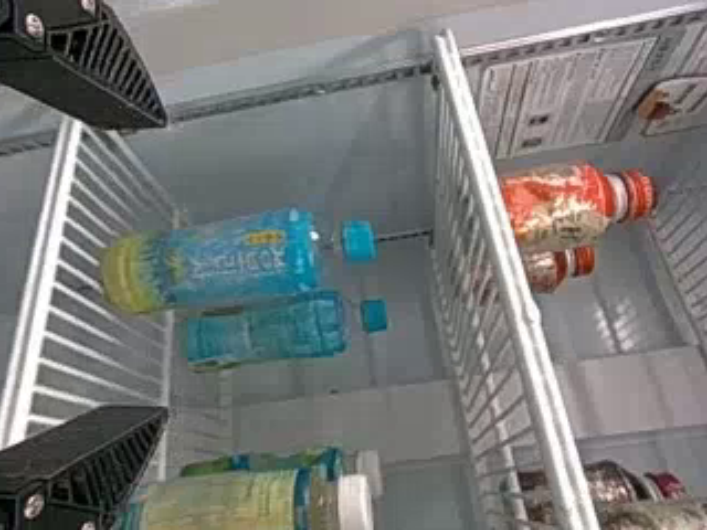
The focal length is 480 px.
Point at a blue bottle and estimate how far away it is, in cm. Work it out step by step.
Position in the image: (237, 261)
Endpoints: (103, 284), (374, 238)
Apparent size = sqrt((374 - 103)^2 + (284 - 238)^2) = 275 px
Physical size: about 20.6 cm
Depth = focal length * physical size / apparent size = 480 * 20.6 / 275 = 36.0 cm
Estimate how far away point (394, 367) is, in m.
0.608
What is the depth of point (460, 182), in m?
0.362
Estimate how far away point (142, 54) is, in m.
0.355
